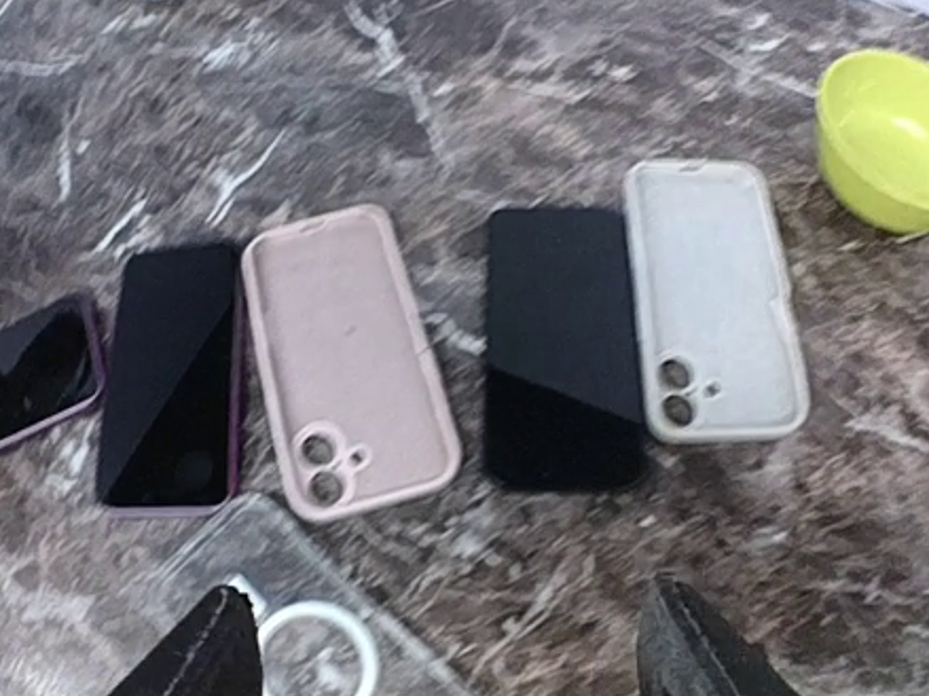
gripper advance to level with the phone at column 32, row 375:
9 inches
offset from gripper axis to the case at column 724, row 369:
right by 5 inches, down by 4 inches
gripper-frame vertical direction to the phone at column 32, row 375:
down
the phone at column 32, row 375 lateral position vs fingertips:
left by 9 inches
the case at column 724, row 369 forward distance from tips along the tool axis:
8 inches
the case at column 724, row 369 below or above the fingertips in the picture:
above
